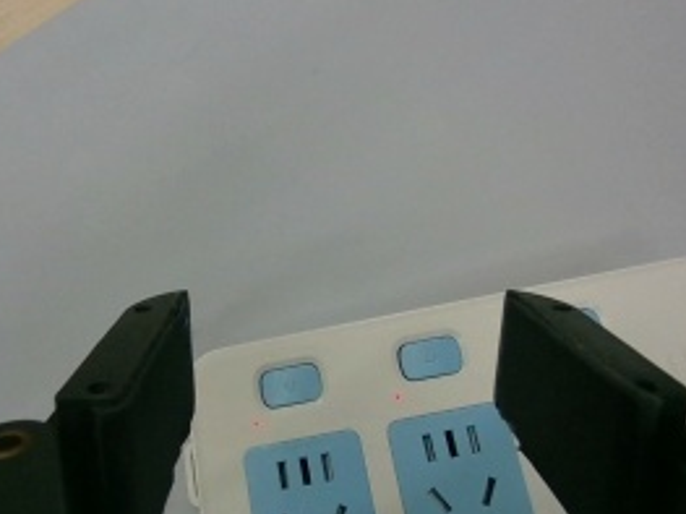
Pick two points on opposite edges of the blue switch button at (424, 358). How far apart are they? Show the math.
Physical span ≈ 1.8 cm
Edge pixels: (399, 363), (461, 352)
Span in the image = √((461 - 399)² + (363 - 352)²) = 63 px
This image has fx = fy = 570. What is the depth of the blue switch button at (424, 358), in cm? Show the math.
Distance from the camera = focal length · physical span / span in the image = 570 · 1.8 / 63 = 16.3 cm
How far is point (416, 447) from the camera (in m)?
0.160
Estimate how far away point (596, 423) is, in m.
0.077
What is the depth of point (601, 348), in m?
0.081
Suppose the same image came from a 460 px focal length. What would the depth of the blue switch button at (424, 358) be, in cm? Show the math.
Distance from the camera = focal length · physical span / span in the image = 460 · 1.8 / 63 = 13.1 cm
